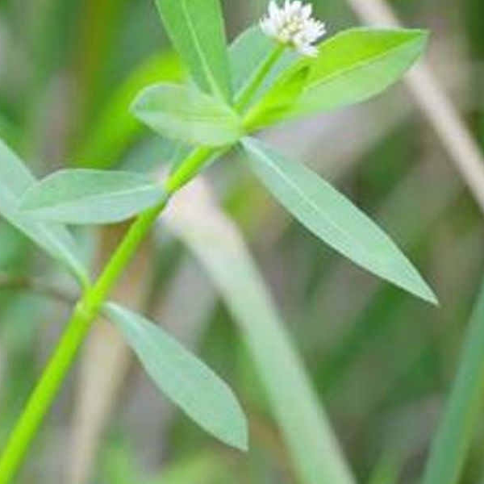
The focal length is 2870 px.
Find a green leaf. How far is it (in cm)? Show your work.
Pixel: (334, 217)
Edge pixels: (242, 141), (436, 301)
Span in the image = √((436 - 242)² + (301 - 141)²) = 251 px
Actual span ≈ 4.4 cm
Depth = focal length · actual span / span in the image = 2870 · 4.4 / 251 = 50.3 cm
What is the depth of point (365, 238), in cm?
49.7
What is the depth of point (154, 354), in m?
0.514
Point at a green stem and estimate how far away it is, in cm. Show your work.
Pixel: (258, 77)
Edge pixels: (236, 110), (282, 43)
Span in the image = √((282 - 236)² + (110 - 43)²) = 81 px
Actual span ≈ 1.4 cm
Depth = focal length · actual span / span in the image = 2870 · 1.4 / 81 = 49.6 cm
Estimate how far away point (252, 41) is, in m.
0.544
